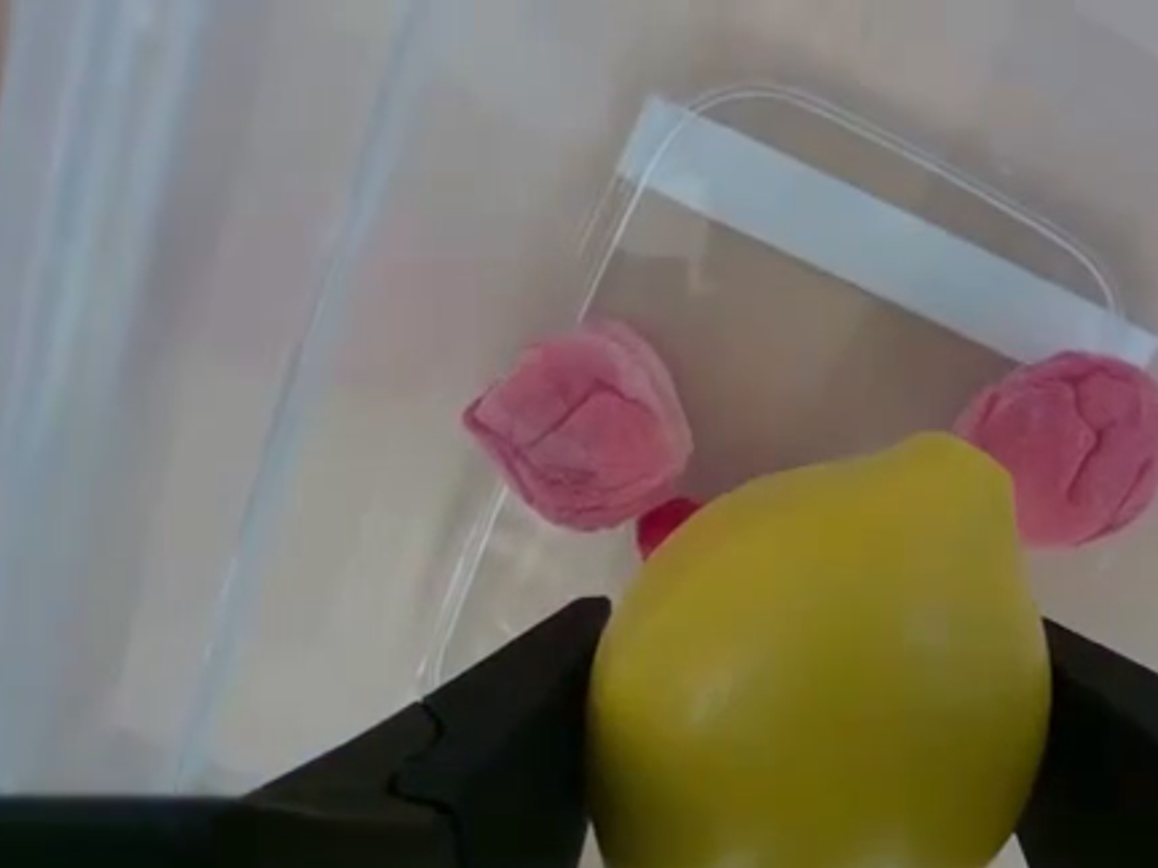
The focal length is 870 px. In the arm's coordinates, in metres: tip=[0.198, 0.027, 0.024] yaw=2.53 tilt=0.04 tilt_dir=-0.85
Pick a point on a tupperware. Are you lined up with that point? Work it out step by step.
Tupperware: pixel (717, 349)
Spot straight below the gripper: (777, 642)
Gap right in the picture ≈ -0.008 m
Gap up in the picture ≈ 0.031 m
Picture right, in the arm's axes = (cos(yaw), sin(yaw)) = (cos(2.53), sin(2.53)) = (-0.819, 0.574)
Picture up, in the arm's axes = (-sin(yaw), cos(yaw)) = (-0.574, -0.819)
Move = gap right × picture right + gap up × picture up = -0.008 × (-0.819, 0.574) + 0.031 × (-0.574, -0.819) = (-0.011, -0.030) m
Target = tip + move = (0.198, 0.027) + (-0.011, -0.030) = (0.187, -0.003) m
Distance to move = √((-0.011)² + (-0.030)²) = 0.032 m
Lined up (within 0.02 m)? 0.032 ≥ 0.02, so no
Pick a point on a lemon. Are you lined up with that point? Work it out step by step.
Lemon: pixel (821, 703)
Spot straight below the gripper: (777, 642)
Gap right in the picture ≈ 0.002 m
Gap up in the picture ≈ 0.013 m, after correcting for the viewing angle (in raw pixels, the point is below the landing spot)
Picture right, in the arm's axes = (cos(yaw), sin(yaw)) = (cos(2.53), sin(2.53)) = (-0.819, 0.574)
Picture up, in the arm's axes = (-sin(yaw), cos(yaw)) = (-0.574, -0.819)
Move = gap right × picture right + gap up × picture up = 0.002 × (-0.819, 0.574) + 0.013 × (-0.574, -0.819) = (-0.009, -0.009) m
Target = tip + move = (0.198, 0.027) + (-0.009, -0.009) = (0.189, 0.018) m
Distance to move = √((-0.009)² + (-0.009)²) = 0.013 m
Lined up (within 0.02 m)? 0.013 < 0.02, so yes
